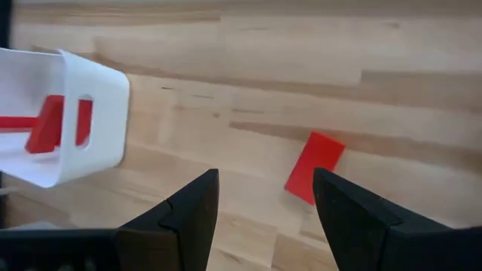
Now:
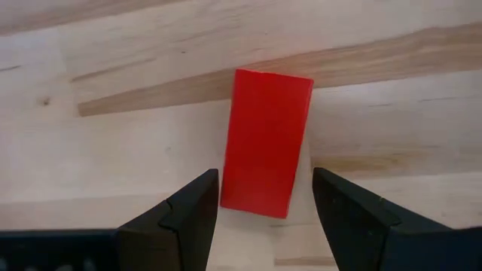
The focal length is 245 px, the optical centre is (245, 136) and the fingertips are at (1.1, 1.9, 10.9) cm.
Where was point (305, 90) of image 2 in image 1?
[340, 149]
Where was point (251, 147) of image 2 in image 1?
[309, 166]
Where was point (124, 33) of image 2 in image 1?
[265, 98]
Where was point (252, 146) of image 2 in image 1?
[310, 165]
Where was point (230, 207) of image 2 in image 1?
[289, 190]
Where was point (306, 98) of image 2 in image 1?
[339, 152]
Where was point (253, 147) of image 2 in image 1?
[310, 166]
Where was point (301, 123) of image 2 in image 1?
[334, 162]
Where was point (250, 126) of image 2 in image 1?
[311, 156]
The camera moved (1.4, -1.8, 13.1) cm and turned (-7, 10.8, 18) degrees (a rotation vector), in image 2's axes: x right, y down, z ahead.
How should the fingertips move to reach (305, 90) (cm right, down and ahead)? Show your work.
In image 1: (340, 149)
Lens distortion: small
Without the rotation = (340, 149) rotated by (7, -10.8, -18) degrees = (286, 98)
Disparity in x = 286 - 305 = -19 px
Pixels from centre = 286 - 245 = 41 px
Depth = (focal length * move right - pixels from centre * move ahead) / disparity = (245 * 1.4 - 41 * 13.1) / (-19) = (343 - 537.1) / (-19) = -194.1 / (-19) = 10.2 cm
Right of the camera = (x - centre x) * depth / focal length = (305 - 245) * 10.2 / 245 = 2.5 cm
Down from the camera = (y - centre y) * depth / focal length = (90 - 136) * 10.2 / 245 = -1.9 cm
From the fingertips = (right, down, depth) - fingertips = (2.5, -1.9, 10.2) - (1.1, 1.9, 10.9) = (1.4, -3.8, -0.7) cm
Is that point where the fingertips would close? no
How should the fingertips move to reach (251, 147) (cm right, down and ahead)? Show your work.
In image 1: (309, 166)
Lens distortion: small
Without the rotation = (309, 166) rotated by (7, -10.8, -18) degrees = (263, 122)
Disparity in y = 122 - 147 = -25 px
Pixels from centre = 122 - 136 = -14 px
Depth = (focal length * move down - pixels from centre * move ahead) / disparity = (245 * (-1.8) - (-14) * 13.1) / (-25) = (-441 - (-183.4)) / (-25) = -257.6 / (-25) = 10.3 cm
Right of the camera = (x - centre x) * depth / focal length = (251 - 245) * 10.3 / 245 = 0.3 cm
Down from the camera = (y - centre y) * depth / focal length = (147 - 136) * 10.3 / 245 = 0.5 cm
From the fingertips = (right, down, depth) - fingertips = (0.3, 0.5, 10.3) - (1.1, 1.9, 10.9) = (-0.8, -1.4, -0.6) cm
Is that point where the fingertips would close? maybe
